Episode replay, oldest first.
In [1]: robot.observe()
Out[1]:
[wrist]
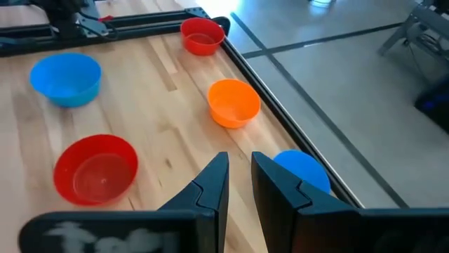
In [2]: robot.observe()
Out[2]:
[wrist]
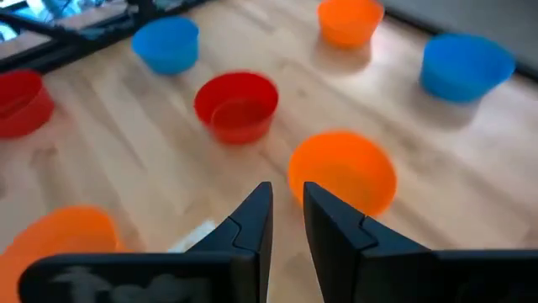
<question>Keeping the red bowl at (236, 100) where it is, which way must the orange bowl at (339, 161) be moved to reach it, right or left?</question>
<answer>Left.</answer>
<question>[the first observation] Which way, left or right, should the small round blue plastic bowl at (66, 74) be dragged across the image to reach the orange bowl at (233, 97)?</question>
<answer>Right.</answer>
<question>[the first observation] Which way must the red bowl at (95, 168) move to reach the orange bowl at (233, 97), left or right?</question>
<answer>Right.</answer>
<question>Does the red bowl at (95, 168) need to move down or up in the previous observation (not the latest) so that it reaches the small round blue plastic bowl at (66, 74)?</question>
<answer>Up.</answer>
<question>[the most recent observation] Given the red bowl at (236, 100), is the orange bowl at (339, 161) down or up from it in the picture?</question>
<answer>Down.</answer>
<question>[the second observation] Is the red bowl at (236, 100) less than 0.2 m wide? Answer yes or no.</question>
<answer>Yes.</answer>
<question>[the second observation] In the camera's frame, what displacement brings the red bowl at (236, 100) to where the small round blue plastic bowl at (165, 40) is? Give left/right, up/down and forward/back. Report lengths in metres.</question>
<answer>Left 0.148 m, up 0.131 m, forward 0.086 m.</answer>
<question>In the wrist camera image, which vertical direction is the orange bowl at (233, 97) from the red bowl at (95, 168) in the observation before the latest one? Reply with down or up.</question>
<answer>Up.</answer>
